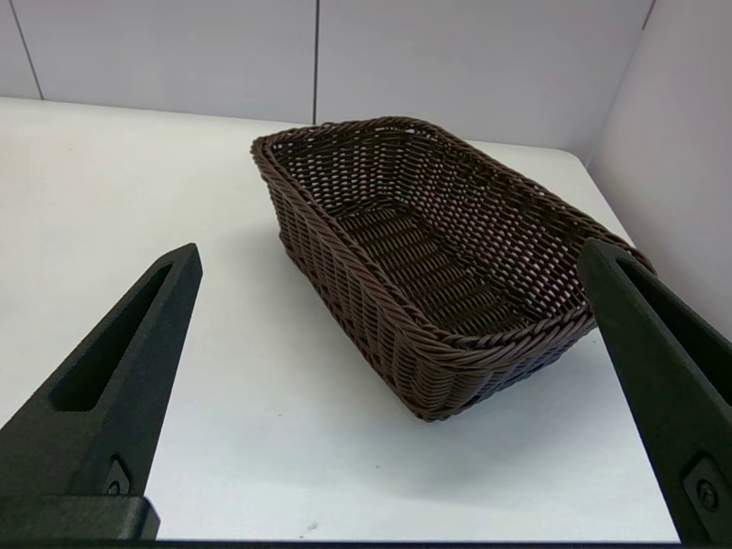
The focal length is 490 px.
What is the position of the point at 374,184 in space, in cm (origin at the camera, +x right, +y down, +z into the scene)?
(0.8, -9.3, 50.7)

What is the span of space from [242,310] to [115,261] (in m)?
0.13

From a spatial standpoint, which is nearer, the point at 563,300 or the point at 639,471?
the point at 639,471

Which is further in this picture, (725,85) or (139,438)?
(725,85)

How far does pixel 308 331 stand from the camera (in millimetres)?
381

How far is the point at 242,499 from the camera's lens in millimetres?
275

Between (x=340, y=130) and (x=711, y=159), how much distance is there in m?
0.34

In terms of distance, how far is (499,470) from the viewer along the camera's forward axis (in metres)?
0.30

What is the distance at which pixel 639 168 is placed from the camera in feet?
1.90

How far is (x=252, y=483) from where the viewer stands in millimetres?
283

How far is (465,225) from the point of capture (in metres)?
0.46

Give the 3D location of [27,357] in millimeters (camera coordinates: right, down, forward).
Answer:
(-241, 59, 336)

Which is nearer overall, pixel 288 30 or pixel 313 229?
pixel 313 229

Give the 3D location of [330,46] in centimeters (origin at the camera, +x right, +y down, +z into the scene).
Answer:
(-4.5, -28.6, 61.5)

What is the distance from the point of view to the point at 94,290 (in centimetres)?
39.4

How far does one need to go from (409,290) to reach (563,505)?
0.19m

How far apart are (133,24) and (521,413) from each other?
63.0cm

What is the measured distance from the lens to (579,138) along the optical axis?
67.9 centimetres

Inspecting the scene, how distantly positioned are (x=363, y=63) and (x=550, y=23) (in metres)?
0.23

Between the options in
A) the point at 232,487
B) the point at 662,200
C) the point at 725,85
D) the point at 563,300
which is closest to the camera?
the point at 232,487

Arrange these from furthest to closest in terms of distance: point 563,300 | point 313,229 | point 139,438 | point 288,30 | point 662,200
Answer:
point 288,30 > point 662,200 > point 563,300 > point 313,229 > point 139,438

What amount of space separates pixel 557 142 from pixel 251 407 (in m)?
0.56

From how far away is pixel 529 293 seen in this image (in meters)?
0.40
